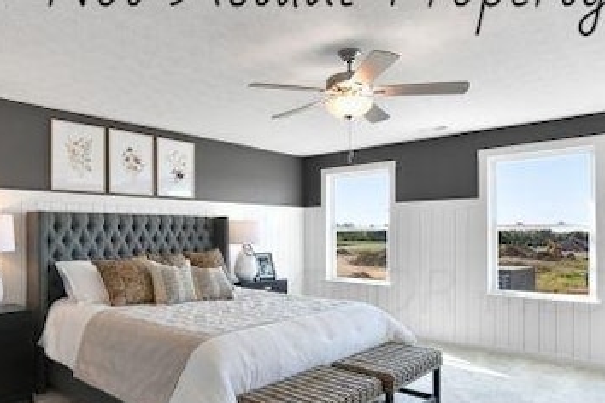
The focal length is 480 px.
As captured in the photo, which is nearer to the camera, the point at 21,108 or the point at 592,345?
the point at 21,108

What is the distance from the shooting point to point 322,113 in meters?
4.85

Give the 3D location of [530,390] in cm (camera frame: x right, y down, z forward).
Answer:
(185, 159, 440)

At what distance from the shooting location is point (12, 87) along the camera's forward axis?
11.7 feet

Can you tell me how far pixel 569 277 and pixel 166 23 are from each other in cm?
488

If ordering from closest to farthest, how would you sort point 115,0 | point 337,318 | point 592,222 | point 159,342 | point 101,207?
point 115,0, point 159,342, point 337,318, point 101,207, point 592,222

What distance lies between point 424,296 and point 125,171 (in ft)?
12.8

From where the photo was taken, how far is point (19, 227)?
3.84 meters

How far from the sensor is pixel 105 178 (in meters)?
4.56

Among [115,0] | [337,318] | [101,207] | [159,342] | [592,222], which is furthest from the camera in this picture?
[592,222]

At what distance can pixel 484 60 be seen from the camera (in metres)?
3.59

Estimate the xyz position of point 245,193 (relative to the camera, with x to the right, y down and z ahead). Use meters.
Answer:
(-0.79, -0.10, 6.35)

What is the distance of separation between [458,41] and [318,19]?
3.18 ft

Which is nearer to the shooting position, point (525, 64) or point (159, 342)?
point (159, 342)

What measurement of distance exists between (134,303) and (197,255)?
125 cm

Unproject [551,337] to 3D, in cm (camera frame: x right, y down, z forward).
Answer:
(249, 142, 550)

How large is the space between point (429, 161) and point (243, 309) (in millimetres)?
3502

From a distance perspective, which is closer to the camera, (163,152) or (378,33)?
(378,33)

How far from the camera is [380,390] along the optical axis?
3026 millimetres

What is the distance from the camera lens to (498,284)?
5.93 meters

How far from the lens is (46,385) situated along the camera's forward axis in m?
3.69

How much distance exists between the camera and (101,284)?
12.6ft

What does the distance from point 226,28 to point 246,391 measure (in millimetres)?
2052
